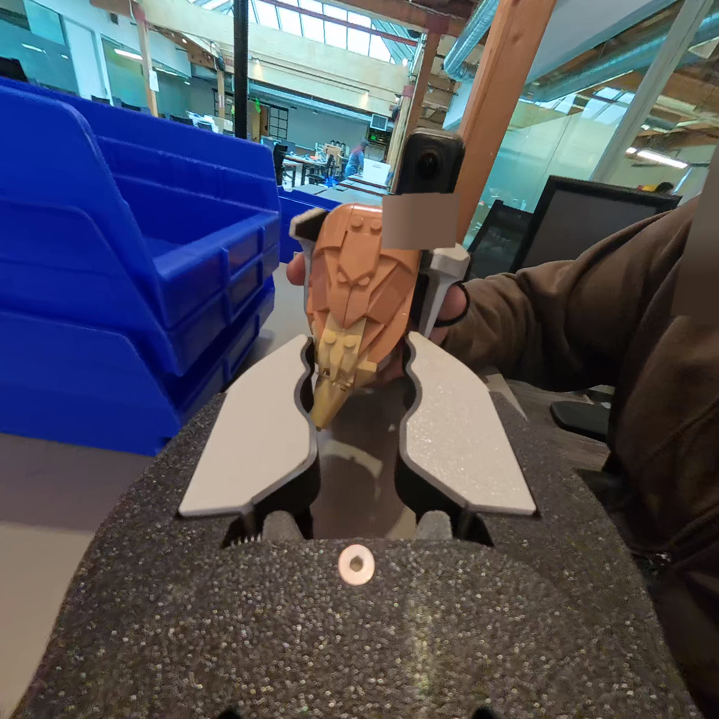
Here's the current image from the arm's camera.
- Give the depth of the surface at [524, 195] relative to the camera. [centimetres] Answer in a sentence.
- The estimated depth of the surface at [524, 195] from the camera is 343 cm.
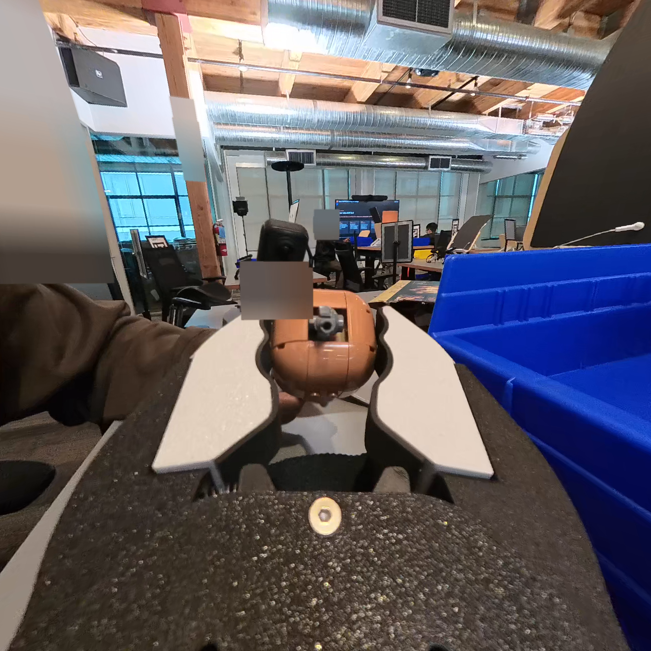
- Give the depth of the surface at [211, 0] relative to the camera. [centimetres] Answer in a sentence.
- The estimated depth of the surface at [211, 0] from the camera is 236 cm.
